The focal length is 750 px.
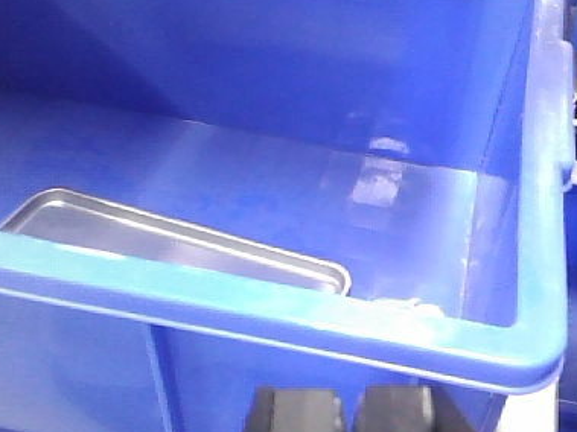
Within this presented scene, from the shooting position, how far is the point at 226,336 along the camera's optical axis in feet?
0.875

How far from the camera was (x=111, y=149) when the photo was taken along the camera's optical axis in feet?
2.016

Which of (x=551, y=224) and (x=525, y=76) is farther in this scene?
(x=525, y=76)

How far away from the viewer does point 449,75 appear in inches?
21.50

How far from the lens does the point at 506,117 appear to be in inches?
17.96

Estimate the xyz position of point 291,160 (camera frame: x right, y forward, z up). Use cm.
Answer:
(0.3, 60.3, 4.5)

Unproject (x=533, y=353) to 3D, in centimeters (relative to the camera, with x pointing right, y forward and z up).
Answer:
(8.1, 24.4, -4.6)

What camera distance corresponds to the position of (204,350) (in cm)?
28.8

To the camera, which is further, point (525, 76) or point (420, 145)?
point (420, 145)

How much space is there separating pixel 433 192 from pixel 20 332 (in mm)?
350

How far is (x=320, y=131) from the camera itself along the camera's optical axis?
0.609 meters

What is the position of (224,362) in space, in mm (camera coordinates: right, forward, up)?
(-25, 291, -57)

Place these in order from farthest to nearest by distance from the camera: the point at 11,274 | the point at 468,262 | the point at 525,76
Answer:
1. the point at 468,262
2. the point at 525,76
3. the point at 11,274

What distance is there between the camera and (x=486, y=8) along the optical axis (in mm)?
506

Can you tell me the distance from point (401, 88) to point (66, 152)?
268 mm

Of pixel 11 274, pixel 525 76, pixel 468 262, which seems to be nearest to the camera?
pixel 11 274

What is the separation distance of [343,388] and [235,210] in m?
0.297

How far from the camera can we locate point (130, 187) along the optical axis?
1.907 ft

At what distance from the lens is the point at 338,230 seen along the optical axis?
544 millimetres

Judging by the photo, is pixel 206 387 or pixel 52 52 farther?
pixel 52 52

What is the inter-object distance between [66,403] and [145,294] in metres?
0.113

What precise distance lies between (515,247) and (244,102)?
35.8cm

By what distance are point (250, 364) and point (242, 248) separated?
0.770ft
